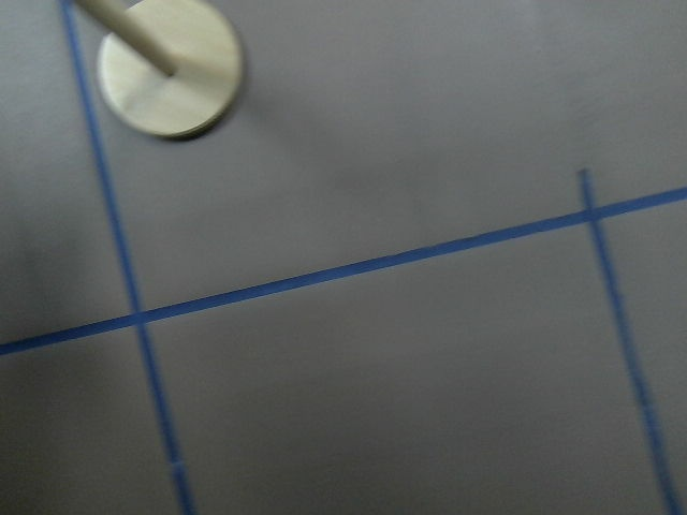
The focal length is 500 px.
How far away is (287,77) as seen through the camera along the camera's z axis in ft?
1.435

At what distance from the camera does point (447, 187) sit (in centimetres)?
42.5

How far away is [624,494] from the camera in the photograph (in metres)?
0.409

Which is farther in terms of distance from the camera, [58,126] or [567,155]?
[58,126]

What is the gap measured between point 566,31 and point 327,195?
0.795 ft

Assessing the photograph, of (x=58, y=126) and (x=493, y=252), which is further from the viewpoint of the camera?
(x=58, y=126)

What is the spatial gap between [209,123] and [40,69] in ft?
0.566

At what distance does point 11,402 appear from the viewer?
17.99 inches

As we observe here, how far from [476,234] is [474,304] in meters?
0.059

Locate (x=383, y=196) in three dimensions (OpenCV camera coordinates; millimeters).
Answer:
(34, -55, 429)

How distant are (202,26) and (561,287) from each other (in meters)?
0.380

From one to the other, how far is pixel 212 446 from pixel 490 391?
0.807 ft

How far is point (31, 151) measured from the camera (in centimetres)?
45.8

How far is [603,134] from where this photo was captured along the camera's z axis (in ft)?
1.357

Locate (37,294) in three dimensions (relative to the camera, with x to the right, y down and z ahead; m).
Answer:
(-0.281, 0.031, 0.456)

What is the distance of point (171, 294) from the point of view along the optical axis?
0.444 meters

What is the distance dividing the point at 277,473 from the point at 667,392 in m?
0.333

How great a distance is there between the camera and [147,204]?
44.7cm

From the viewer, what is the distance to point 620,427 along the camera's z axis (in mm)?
410

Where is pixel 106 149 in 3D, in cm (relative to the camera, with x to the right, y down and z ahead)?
(-21.4, -10.0, 45.1)
